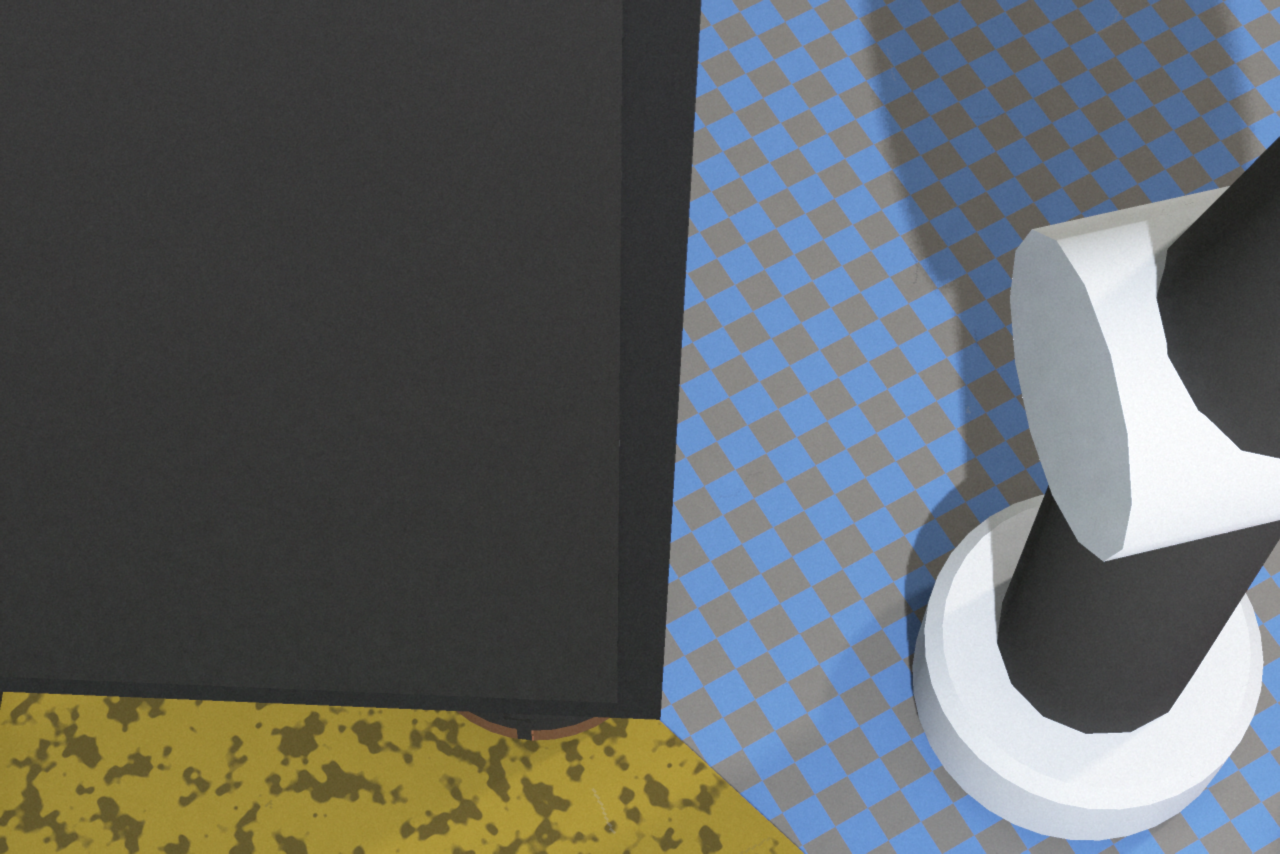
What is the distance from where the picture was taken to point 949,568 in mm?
618

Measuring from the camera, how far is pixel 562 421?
382 mm

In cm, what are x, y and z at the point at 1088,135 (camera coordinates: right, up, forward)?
(12.9, 8.4, 71.2)

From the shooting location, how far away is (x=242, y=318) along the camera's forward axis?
0.356 metres

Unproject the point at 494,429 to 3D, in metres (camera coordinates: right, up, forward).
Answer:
(-0.023, 0.000, 0.386)

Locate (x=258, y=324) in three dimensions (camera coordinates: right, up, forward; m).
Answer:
(-0.055, 0.015, 0.357)

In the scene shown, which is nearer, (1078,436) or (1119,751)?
(1078,436)

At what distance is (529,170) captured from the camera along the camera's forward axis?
31.5 centimetres

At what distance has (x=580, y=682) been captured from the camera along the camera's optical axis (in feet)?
1.612

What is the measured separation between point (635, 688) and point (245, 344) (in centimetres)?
15.7

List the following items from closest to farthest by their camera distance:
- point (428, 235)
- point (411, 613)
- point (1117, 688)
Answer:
1. point (428, 235)
2. point (411, 613)
3. point (1117, 688)

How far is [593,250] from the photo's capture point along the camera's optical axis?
1.094 ft

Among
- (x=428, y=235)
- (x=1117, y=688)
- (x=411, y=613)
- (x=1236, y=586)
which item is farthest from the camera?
(x=1117, y=688)

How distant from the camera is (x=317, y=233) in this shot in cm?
33.2

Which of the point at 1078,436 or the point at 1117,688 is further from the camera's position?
the point at 1117,688

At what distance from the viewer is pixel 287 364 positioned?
36.8 centimetres

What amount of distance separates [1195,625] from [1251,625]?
86 mm

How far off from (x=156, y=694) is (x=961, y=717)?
0.658ft

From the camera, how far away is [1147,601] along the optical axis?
1.708ft

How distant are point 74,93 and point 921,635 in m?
0.360

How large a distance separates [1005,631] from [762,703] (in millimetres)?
73

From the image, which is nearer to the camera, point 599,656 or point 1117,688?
point 599,656

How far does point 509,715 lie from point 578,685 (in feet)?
0.391
